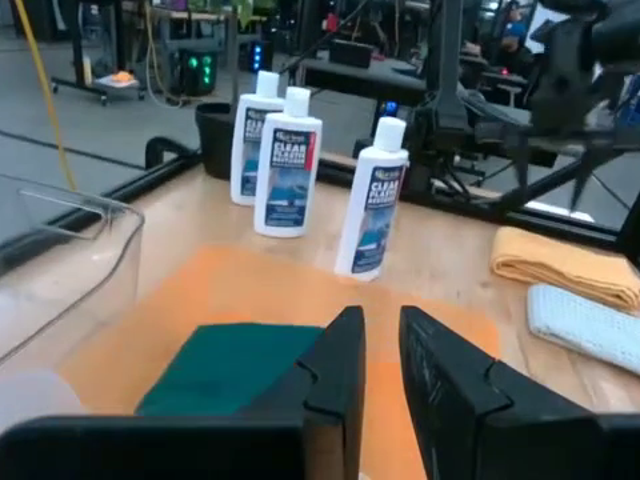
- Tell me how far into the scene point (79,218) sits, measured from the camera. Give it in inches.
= 19.2
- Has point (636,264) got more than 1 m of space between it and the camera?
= No.
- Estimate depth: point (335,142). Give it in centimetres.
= 388.3
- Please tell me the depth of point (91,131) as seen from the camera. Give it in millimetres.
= 3315
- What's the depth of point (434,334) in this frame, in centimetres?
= 8.6
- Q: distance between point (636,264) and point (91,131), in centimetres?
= 356.6
